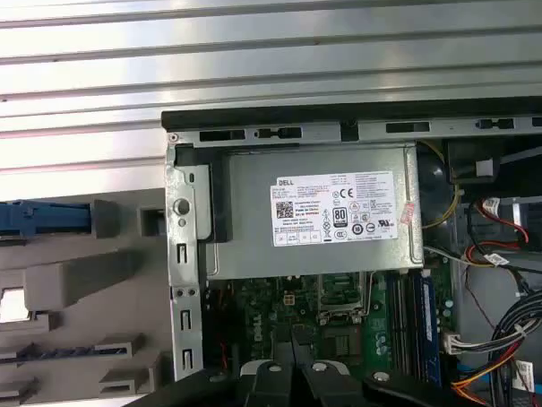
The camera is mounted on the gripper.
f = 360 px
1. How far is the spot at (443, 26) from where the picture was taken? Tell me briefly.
It's about 39.8 cm away.
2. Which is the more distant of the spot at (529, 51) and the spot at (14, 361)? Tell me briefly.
Probably the spot at (529, 51).
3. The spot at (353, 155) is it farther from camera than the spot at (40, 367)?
No
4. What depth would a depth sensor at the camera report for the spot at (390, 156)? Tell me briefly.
That's 22.3 cm.
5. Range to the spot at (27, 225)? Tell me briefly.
24.1 cm or so.
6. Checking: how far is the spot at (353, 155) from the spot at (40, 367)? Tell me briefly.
About 37.2 cm apart.
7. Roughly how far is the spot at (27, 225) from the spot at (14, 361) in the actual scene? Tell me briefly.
18.4 cm
